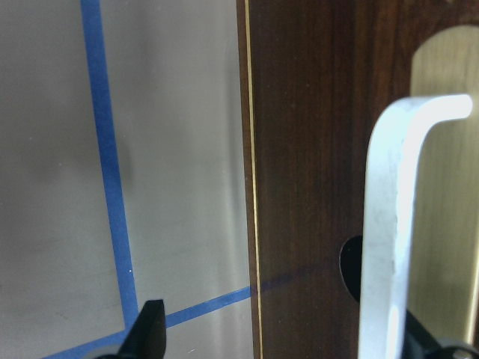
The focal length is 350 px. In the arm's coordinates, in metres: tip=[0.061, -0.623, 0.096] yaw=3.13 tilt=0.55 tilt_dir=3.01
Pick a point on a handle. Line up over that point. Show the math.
Handle: at (403, 126)
Where the gripper would land: (186, 242)
Gap right in the image ≈ 0.006 m
Gap up in the image ≈ 0.081 m
Image right, in the arm's axes = (cos(yaw), sin(yaw)) = (cos(3.13), sin(3.13)) = (-1.000, 0.012)
Image up, in the arm's axes = (-sin(yaw), cos(yaw)) = (-0.012, -1.000)
Move = gap right × image right + gap up × image up = 0.006 × (-1.000, 0.012) + 0.081 × (-0.012, -1.000) = (-0.007, -0.081) m
Goal = tip + move = (0.061, -0.623) + (-0.007, -0.081) = (0.054, -0.704) m
Length of the move = √((-0.007)² + (-0.081)²) = 0.081 m
Lined up before the move (within 0.02 m)? 0.081 ≥ 0.02, so no
